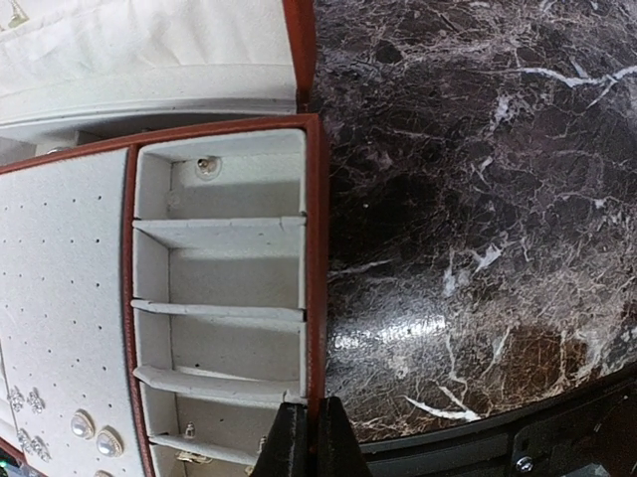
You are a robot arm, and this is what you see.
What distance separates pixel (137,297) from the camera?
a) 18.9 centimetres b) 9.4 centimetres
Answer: b
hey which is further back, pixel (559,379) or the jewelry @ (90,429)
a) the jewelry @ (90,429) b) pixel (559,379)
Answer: b
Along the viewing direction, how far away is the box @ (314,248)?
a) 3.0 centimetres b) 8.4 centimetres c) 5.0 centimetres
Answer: b
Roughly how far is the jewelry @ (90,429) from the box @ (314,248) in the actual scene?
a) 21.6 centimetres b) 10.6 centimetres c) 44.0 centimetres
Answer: b
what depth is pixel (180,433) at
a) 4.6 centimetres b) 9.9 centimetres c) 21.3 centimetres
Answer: b
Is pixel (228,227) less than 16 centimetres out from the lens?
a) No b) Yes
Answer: b
